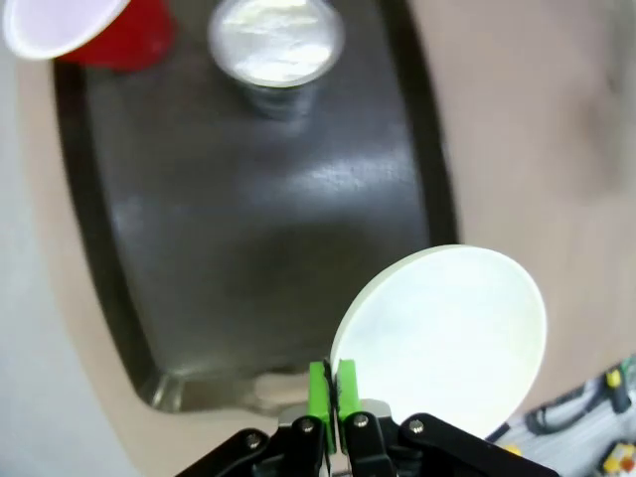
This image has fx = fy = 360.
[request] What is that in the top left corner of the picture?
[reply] A red cup with a white inside
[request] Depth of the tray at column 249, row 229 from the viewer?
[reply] 270 mm
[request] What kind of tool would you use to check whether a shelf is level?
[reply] A spirit level
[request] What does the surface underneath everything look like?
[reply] A plain, pale beige surface
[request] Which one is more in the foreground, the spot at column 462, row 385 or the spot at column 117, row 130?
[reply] the spot at column 462, row 385
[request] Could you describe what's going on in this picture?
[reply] A black gripper with bright green fingertips is at the rim of a round white dish, seen from above. Beside it lies a dark metallic tray, with a red cup with a white inside and a shiny silver container towards its far end. Some colourful items are partly visible in a corner of the view.
